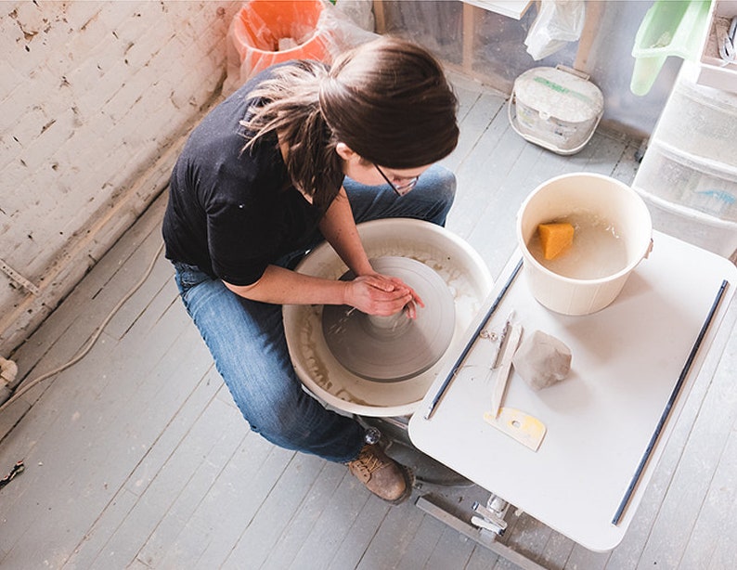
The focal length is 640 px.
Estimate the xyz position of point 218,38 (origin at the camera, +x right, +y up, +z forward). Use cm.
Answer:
(-51, 83, 214)

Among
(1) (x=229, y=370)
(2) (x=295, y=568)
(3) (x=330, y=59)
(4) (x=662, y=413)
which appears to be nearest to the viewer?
(4) (x=662, y=413)

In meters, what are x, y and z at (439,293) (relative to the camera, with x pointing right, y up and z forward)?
(0.15, -0.02, 1.36)

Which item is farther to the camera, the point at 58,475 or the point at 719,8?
the point at 58,475

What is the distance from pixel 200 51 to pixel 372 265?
3.74ft

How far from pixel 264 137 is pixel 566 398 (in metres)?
0.66

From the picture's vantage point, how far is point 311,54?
1985 mm

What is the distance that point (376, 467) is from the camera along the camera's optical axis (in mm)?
1587

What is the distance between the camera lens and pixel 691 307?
1061 mm

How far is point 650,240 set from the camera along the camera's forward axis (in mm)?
989

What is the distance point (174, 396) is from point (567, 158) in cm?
143

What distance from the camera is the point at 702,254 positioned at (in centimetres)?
110

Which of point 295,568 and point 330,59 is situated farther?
point 330,59

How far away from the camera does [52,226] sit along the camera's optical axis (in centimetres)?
188

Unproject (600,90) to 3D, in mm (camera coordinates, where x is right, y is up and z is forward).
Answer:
(738, 620, 2025)

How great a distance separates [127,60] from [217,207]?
1022mm

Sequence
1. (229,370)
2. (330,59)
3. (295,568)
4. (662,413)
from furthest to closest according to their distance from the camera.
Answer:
(330,59) > (295,568) > (229,370) > (662,413)

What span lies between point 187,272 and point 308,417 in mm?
417

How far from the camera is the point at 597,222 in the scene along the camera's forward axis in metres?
1.11

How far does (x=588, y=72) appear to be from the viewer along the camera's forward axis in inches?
79.7

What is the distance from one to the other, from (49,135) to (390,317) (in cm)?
113

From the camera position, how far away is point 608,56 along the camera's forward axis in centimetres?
194

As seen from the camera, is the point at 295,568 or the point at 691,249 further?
the point at 295,568
